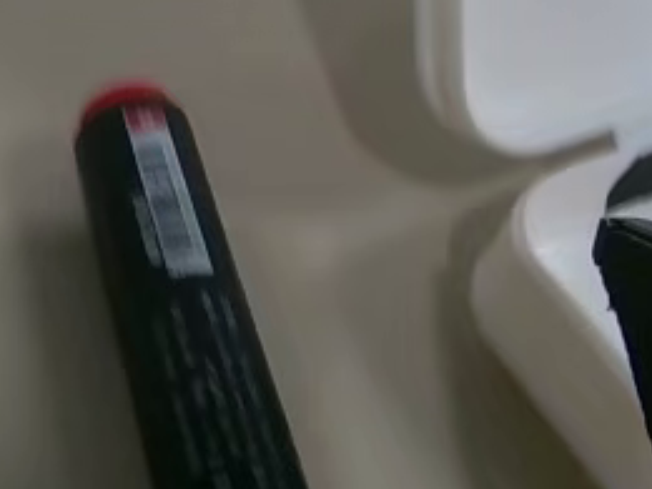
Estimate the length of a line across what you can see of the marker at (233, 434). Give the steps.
True span ≈ 1.7 cm
Endpoints: (148, 463), (284, 418)
Span in pixels = √((284 − 148)² + (463 − 418)²) = 143 px
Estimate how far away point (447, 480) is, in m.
0.134
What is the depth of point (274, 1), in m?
0.196
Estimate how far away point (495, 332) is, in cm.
14.2
